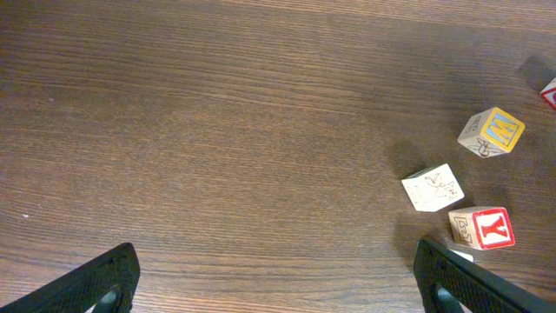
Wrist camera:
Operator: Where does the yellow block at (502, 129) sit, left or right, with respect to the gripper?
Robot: right
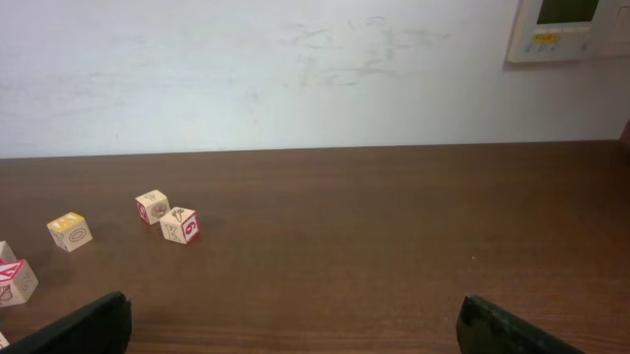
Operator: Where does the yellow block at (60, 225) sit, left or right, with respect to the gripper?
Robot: left
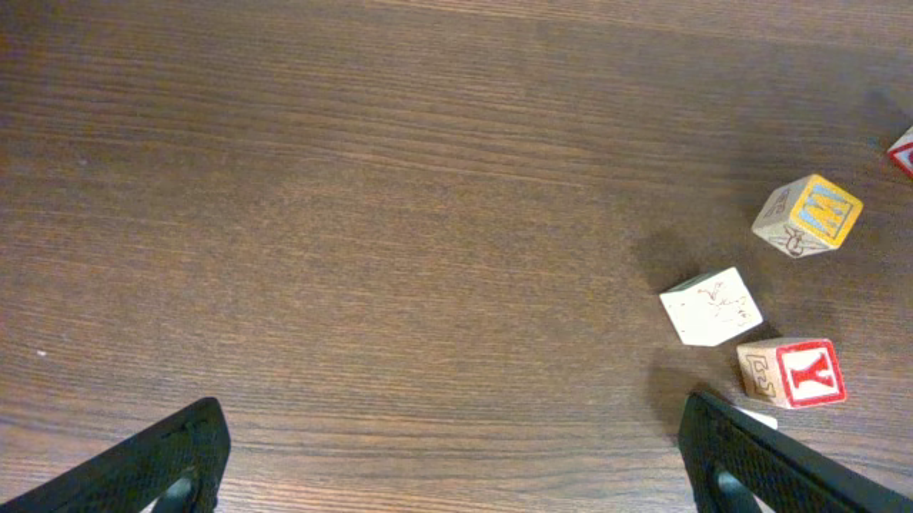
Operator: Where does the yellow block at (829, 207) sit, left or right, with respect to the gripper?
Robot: right
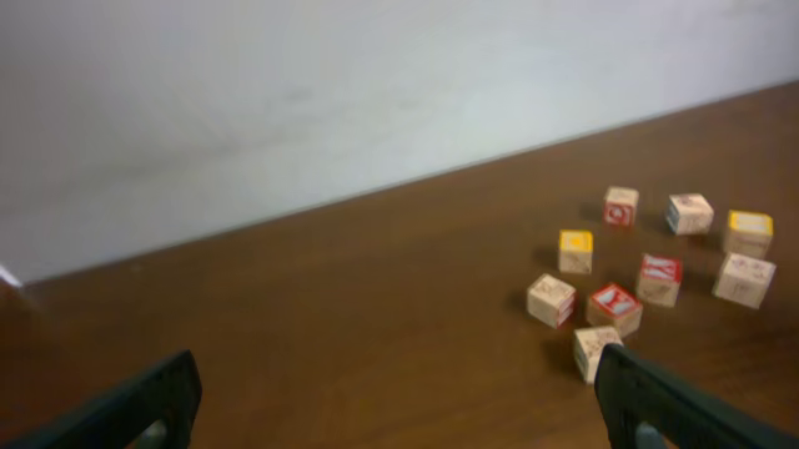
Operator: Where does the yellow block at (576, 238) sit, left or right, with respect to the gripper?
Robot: right
